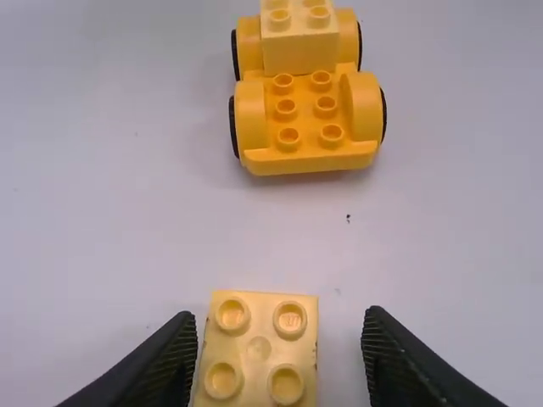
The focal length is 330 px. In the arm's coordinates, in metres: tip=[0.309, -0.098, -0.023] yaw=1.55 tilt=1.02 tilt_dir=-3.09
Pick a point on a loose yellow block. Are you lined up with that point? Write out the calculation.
Loose yellow block: pixel (259, 348)
Going straight down, the gripper lands at: (280, 326)
Error right in the picture ~ -0.005 m
Error up in the picture ~ -0.007 m
Picture right, in the arm's axes = (cos(yaw), sin(yaw)) = (cos(1.55), sin(1.55)) = (0.021, 1.000)
Picture up, in the arm's axes = (-sin(yaw), cos(yaw)) = (-1.000, 0.021)
Move = error right * picture right + error up * picture up = -0.005 * (0.021, 1.000) + (-0.007) * (-1.000, 0.021) = (0.007, -0.005) m
New position = tip + move = (0.309, -0.098) + (0.007, -0.005) = (0.316, -0.103) m
Length of the move = sqrt(0.007**2 + (-0.005)**2) = 0.009 m
Lined up (within 0.02 m)? 0.009 < 0.02, so yes
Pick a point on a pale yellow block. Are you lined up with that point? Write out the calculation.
Pale yellow block: pixel (299, 43)
Going straight down, the gripper lands at: (280, 326)
Error right in the picture ~ 0.011 m
Error up in the picture ~ 0.106 m
Picture right, in the arm's axes = (cos(yaw), sin(yaw)) = (cos(1.55), sin(1.55)) = (0.021, 1.000)
Picture up, in the arm's axes = (-sin(yaw), cos(yaw)) = (-1.000, 0.021)
Move = error right * picture right + error up * picture up = 0.011 * (0.021, 1.000) + 0.106 * (-1.000, 0.021) = (-0.106, 0.013) m
New position = tip + move = (0.309, -0.098) + (-0.106, 0.013) = (0.203, -0.085) m
Length of the move = sqrt((-0.106)**2 + 0.013**2) = 0.107 m
Lined up (within 0.02 m)? 0.107 >= 0.02, so no
